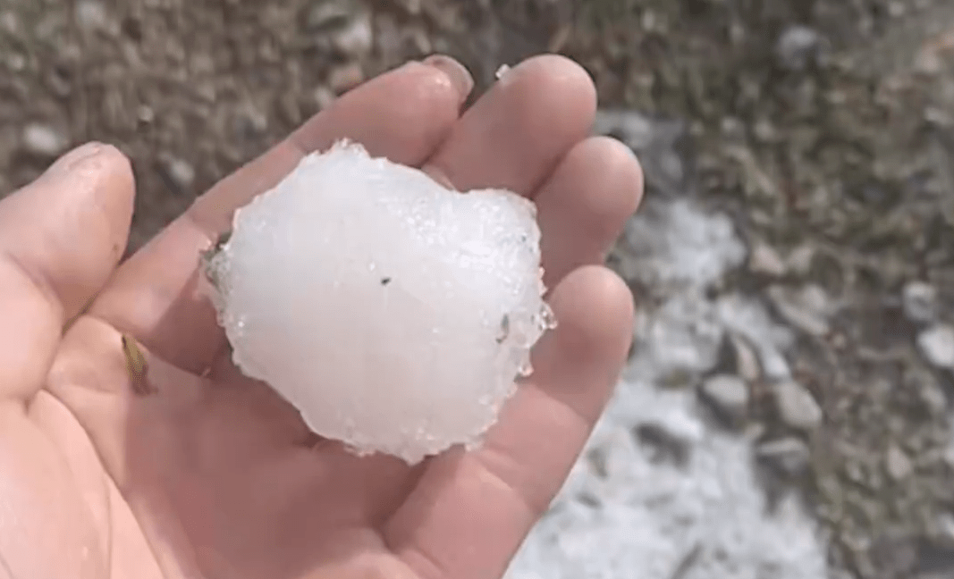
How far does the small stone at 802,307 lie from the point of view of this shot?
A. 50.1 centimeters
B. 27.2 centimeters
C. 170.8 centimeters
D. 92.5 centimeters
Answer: D
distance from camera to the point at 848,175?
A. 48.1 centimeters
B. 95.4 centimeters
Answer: B
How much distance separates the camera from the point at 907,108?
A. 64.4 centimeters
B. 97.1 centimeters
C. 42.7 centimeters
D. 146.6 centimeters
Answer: B
